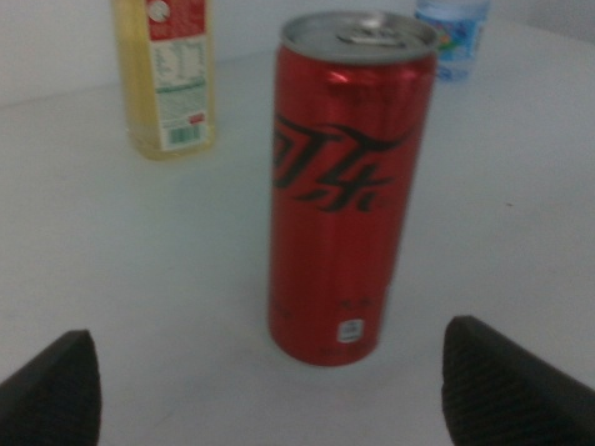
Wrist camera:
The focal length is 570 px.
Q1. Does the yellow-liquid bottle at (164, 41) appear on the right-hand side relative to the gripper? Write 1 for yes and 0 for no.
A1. 0

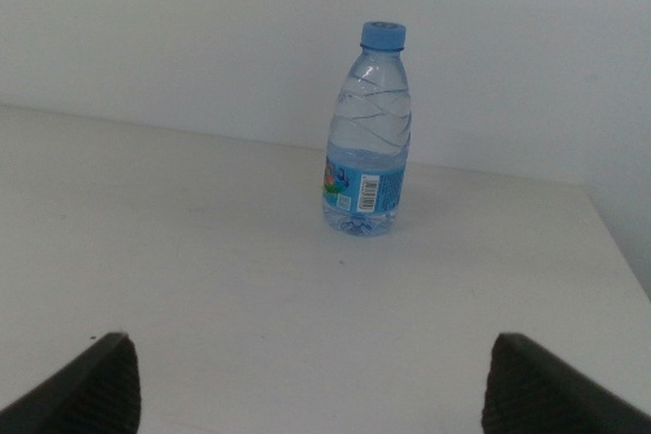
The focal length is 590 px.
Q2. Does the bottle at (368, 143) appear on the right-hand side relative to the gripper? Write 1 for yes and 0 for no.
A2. 1

